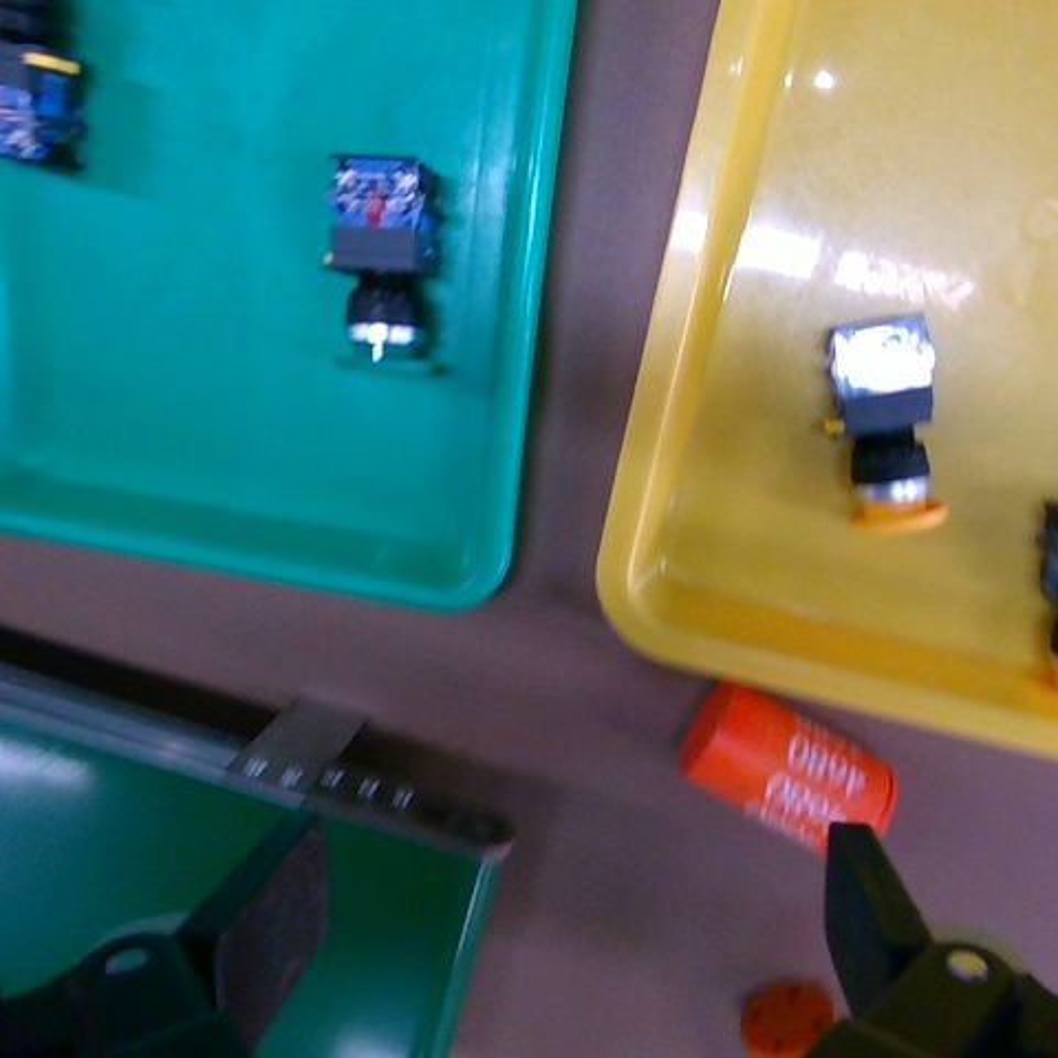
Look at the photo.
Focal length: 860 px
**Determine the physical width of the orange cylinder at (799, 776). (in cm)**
4.4 cm

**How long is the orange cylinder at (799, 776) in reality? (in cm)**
9.0 cm

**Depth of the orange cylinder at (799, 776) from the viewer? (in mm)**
346 mm

